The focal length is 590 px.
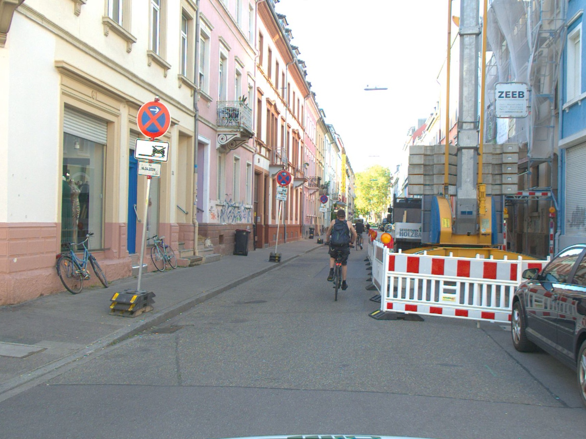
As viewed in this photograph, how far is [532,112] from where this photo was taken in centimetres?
2308

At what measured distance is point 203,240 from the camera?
20.9m

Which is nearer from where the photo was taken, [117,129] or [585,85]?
[117,129]

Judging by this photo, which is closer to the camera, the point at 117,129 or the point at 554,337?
the point at 554,337

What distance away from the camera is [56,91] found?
35.5 ft

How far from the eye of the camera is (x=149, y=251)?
16.0 m

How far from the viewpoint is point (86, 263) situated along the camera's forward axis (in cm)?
1174

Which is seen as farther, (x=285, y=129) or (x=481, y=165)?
(x=285, y=129)

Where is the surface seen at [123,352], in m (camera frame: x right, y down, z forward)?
(-2.10, 1.58, 7.38)

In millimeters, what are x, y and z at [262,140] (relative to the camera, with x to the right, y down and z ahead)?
(-1576, -3945, 30951)

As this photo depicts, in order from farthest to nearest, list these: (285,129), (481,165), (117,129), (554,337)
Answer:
(285,129), (481,165), (117,129), (554,337)

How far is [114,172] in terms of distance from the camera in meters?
13.4

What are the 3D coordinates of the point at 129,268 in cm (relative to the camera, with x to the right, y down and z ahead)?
(-385, 110, 1402)

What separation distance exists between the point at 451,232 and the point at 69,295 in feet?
33.1

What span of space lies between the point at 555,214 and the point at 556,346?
1615 centimetres

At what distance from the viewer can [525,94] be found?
19305mm

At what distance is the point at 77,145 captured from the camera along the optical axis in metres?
12.4

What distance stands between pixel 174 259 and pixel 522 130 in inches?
496

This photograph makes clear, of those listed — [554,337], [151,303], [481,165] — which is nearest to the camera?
[554,337]

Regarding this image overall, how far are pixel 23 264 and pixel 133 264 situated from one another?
5096mm

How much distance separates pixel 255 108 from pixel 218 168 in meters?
7.35

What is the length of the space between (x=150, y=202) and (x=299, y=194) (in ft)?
99.0

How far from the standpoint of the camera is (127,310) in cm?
948
